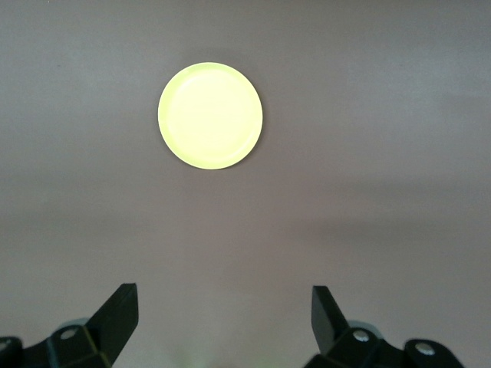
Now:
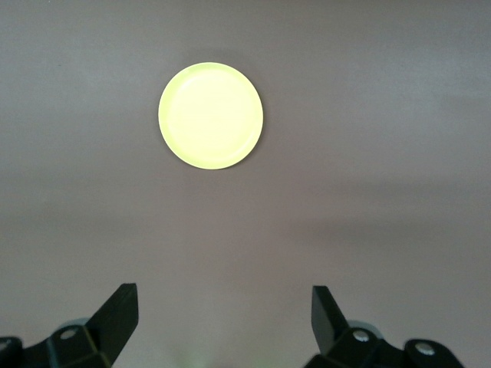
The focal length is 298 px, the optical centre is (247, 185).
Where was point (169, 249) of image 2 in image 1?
[169, 249]
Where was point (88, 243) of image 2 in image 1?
[88, 243]
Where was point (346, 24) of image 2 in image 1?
[345, 23]
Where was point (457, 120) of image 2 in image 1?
[457, 120]
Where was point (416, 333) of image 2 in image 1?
[416, 332]
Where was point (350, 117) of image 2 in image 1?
[350, 117]
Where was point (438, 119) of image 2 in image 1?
[438, 118]
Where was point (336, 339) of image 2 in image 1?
on the gripper
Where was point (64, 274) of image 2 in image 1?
[64, 275]
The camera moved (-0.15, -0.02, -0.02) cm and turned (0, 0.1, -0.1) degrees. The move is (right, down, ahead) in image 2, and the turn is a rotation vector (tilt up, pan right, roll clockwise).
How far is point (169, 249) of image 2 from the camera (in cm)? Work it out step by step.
Match in image 1: (169, 249)
Lens distortion: small
With the camera's turn undone = (169, 249) rotated by (0, -0.1, 0.1) degrees = (168, 249)
Parallax in x = 168 - 169 = -1 px, too small to triangulate
Estimated depth ~ 60.2 cm
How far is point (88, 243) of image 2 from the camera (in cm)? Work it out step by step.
Match in image 1: (88, 243)
Lens distortion: small
With the camera's turn undone = (88, 243) rotated by (0, -0.1, 0.1) degrees = (87, 243)
Parallax in x = 87 - 88 = -1 px, too small to triangulate
Estimated depth ~ 60.2 cm
